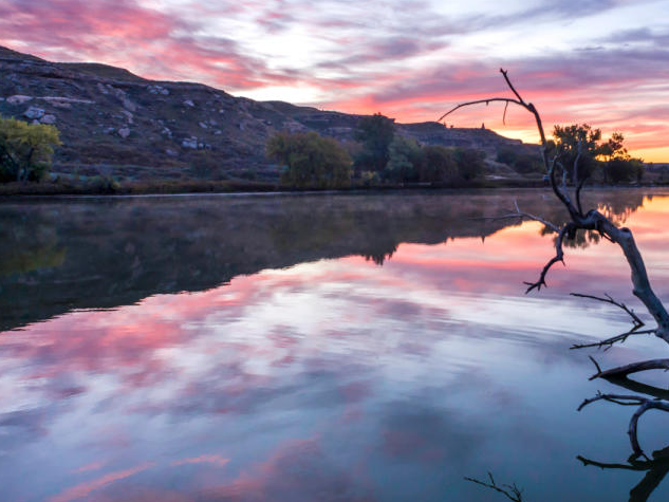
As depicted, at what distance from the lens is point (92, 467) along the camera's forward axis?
7.74 meters

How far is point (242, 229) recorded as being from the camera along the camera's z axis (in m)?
34.8

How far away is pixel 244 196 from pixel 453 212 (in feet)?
116

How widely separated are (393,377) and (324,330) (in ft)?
11.1

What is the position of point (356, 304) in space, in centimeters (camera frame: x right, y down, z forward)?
(65, 139, 1538)

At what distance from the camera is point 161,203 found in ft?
197

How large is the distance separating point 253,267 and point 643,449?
16396 millimetres

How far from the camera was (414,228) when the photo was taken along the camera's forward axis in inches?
1338

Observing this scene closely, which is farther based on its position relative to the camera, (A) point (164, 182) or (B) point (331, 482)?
(A) point (164, 182)

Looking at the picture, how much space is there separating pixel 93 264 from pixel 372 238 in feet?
40.5

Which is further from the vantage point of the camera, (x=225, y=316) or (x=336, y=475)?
(x=225, y=316)

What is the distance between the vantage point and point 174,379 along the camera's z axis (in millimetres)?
10570

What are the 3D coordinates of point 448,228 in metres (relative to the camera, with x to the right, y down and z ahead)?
(6.78, -1.29, 33.90)

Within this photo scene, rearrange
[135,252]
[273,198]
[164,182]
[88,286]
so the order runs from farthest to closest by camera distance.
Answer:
[164,182] → [273,198] → [135,252] → [88,286]

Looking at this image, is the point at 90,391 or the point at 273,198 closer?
the point at 90,391

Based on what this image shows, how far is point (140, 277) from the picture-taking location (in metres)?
20.5

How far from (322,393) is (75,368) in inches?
187

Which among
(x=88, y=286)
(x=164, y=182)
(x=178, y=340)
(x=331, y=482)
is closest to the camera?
(x=331, y=482)

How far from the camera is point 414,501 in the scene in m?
6.43

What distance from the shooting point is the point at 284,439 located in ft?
26.4

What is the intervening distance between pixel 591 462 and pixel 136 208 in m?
50.4

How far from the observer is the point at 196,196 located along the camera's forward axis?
74.2m

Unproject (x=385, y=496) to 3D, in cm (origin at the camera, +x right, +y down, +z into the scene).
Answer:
(59, 270, 656)
